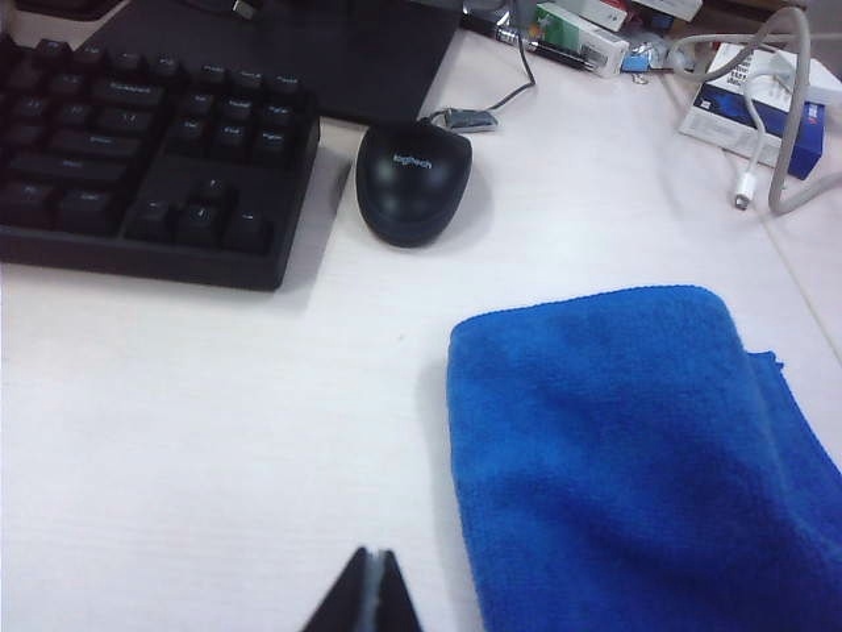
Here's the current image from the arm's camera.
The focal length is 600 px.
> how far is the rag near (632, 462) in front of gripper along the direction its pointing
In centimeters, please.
7.9
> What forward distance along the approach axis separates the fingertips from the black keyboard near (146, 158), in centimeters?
21.7
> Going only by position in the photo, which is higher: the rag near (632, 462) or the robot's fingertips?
the rag near (632, 462)
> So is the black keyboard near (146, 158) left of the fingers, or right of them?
left
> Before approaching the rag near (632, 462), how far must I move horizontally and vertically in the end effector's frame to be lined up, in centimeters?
right: 7.2 and down: 5.3
